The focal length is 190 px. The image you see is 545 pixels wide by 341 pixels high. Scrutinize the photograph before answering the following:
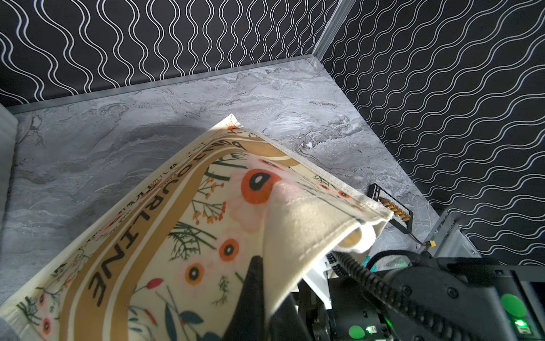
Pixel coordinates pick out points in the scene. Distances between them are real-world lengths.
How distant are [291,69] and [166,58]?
410 mm

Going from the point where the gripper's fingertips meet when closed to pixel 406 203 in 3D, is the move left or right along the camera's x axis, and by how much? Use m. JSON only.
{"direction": "right", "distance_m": 0.439}

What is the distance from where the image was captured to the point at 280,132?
0.558m

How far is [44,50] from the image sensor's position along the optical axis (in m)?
0.354

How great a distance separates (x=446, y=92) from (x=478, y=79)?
0.064 meters

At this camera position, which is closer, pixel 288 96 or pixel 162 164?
pixel 162 164

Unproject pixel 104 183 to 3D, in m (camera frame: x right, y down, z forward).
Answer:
(-0.317, 0.040, 0.367)

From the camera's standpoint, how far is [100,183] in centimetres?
36.5

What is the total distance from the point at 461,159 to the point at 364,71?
397 mm

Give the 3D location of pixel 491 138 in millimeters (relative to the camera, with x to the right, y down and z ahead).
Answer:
(577, -54, 491)

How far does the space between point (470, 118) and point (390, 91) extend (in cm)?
22.3

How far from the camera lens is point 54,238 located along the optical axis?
0.313 metres

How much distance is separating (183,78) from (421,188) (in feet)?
2.800

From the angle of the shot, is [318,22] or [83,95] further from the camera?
[318,22]

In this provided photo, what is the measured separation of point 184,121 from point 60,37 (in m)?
0.248

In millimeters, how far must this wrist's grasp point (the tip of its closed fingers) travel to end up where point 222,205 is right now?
71

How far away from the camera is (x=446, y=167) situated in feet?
1.928

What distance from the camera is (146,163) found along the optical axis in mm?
406

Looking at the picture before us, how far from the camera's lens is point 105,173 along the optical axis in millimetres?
374

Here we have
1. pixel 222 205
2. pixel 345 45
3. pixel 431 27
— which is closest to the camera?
pixel 222 205

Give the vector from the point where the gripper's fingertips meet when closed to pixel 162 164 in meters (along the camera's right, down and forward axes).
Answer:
(-0.231, -0.044, 0.320)

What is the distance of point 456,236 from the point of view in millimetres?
594

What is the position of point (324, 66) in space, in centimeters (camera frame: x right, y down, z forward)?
(24.5, -38.8, 83.1)

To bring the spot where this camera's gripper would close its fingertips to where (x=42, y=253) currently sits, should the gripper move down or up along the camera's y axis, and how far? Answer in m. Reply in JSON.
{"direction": "down", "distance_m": 0.086}

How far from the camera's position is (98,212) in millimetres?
345

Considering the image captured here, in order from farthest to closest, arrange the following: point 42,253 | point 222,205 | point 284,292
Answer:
point 42,253, point 222,205, point 284,292
